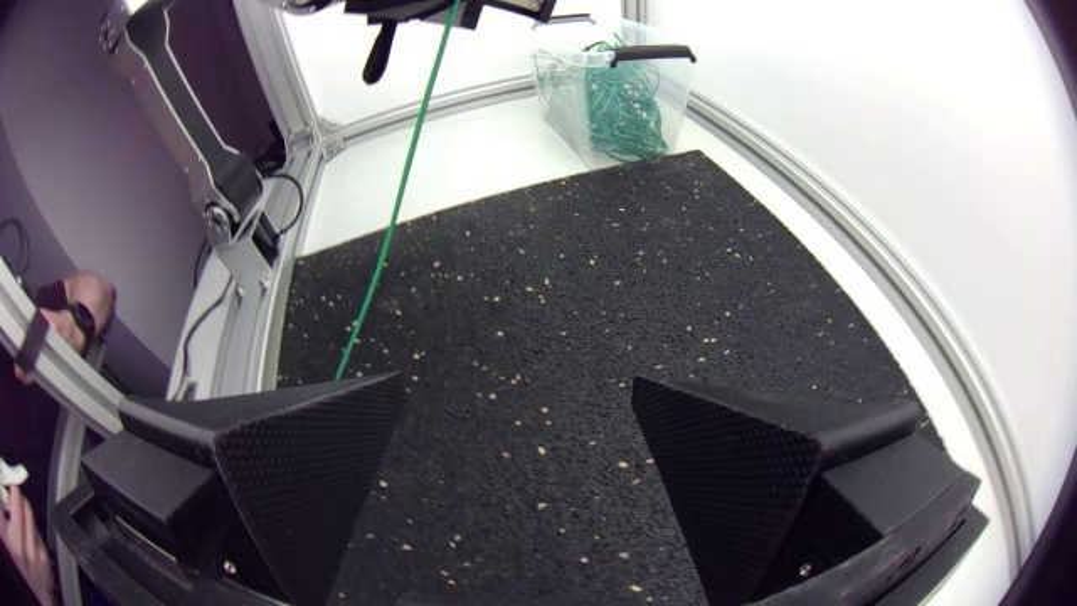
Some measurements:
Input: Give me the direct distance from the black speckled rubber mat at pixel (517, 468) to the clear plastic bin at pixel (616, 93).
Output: 418mm
